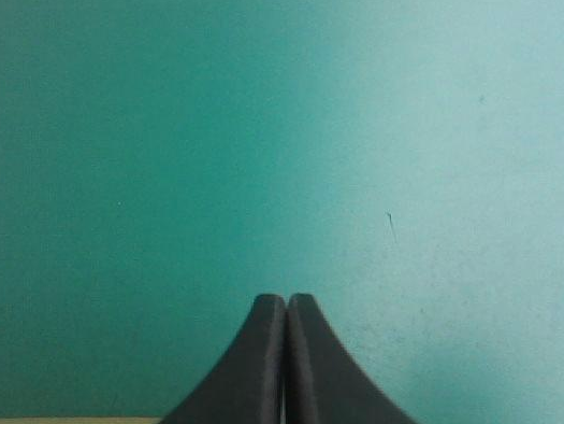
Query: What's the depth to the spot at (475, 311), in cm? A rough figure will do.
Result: Roughly 28 cm.
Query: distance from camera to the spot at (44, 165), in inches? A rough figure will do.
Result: Close to 15 in.
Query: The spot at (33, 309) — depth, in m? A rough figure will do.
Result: Its depth is about 0.36 m.
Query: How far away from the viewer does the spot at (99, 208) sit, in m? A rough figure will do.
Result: Roughly 0.37 m.
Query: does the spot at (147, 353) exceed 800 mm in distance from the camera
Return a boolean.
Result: False
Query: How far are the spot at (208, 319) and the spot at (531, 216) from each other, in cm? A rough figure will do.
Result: My estimate is 19 cm.
